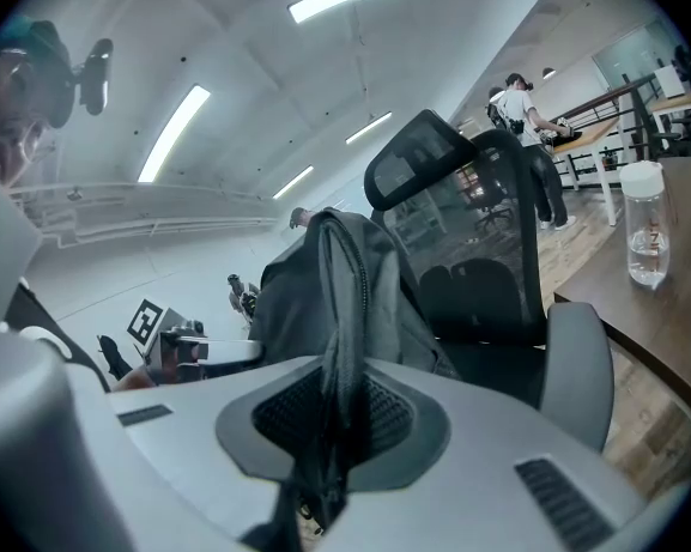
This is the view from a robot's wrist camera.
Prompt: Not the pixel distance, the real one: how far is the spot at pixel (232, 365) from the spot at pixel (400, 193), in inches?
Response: My estimate is 23.0 in.

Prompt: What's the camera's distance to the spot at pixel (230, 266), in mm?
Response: It's 3441 mm away.

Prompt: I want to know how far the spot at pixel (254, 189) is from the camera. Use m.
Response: The spot at pixel (254, 189) sits about 4.277 m away.

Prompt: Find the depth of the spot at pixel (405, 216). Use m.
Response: 0.558 m or so.

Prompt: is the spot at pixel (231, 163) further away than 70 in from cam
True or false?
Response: true

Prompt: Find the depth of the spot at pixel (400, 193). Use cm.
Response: Somewhere near 52.4 cm.

